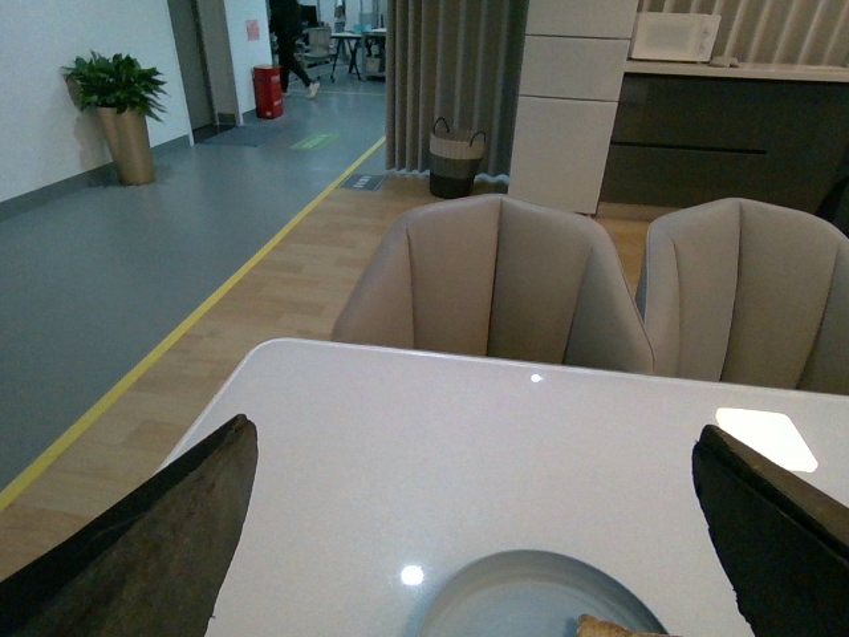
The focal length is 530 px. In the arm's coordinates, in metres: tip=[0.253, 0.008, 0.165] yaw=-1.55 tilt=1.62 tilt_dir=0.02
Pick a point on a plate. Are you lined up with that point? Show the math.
Plate: at (518, 597)
Spot straight below the gripper: below the image
Gap right in the image ~ 0.081 m
Gap up in the image ~ 0.209 m
Image right, in the arm's axes = (cos(yaw), sin(yaw)) = (cos(-1.55), sin(-1.55)) = (0.021, -1.000)
Image up, in the arm's axes = (-sin(yaw), cos(yaw)) = (1.000, 0.021)
Move = gap right * image right + gap up * image up = 0.081 * (0.021, -1.000) + 0.209 * (1.000, 0.021) = (0.211, -0.077) m
Goal = tip + move = (0.253, 0.008) + (0.211, -0.077) = (0.464, -0.069) m
Length of the move = sqrt(0.211**2 + (-0.077)**2) = 0.225 m
Lined up (within 0.02 m)? 0.225 >= 0.02, so no
